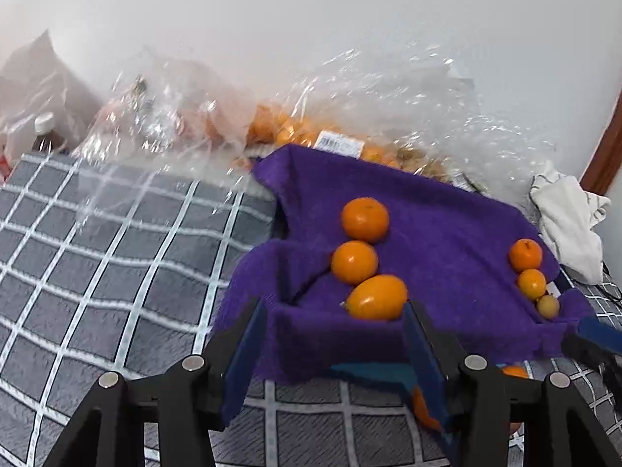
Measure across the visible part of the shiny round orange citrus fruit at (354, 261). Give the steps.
Actual span ≈ 3.4 cm
Edge pixels: (333, 274), (374, 250)
Span in the image = √((374 - 333)² + (274 - 250)²) = 48 px
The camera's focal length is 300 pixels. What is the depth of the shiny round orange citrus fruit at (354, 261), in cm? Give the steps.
Depth = focal length · actual span / span in the image = 300 · 3.4 / 48 = 21.2 cm
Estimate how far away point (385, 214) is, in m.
0.260
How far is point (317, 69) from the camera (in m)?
0.367
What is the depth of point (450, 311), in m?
0.228
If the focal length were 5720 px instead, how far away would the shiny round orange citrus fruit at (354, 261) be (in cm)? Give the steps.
Depth = focal length · actual span / span in the image = 5720 · 3.4 / 48 = 405.2 cm
